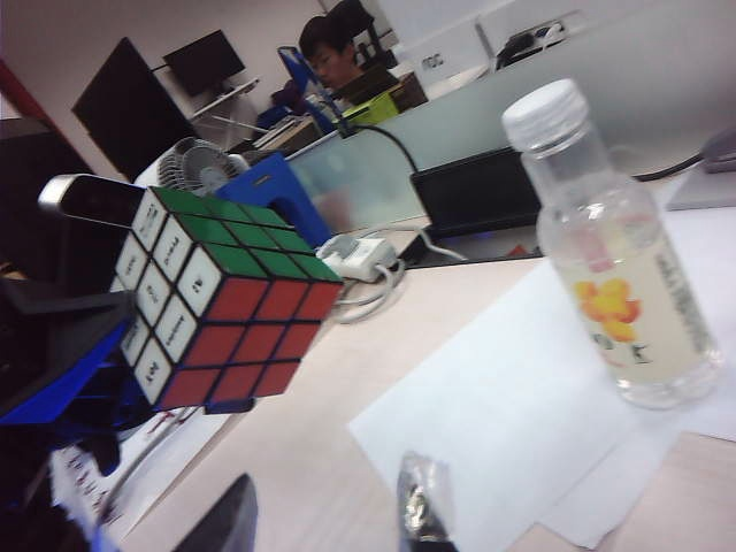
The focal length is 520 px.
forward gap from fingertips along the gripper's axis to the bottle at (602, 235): 186 mm
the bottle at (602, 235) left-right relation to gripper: right
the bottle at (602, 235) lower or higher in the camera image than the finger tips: higher
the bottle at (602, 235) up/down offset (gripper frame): down 45 mm
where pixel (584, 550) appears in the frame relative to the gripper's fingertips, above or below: below
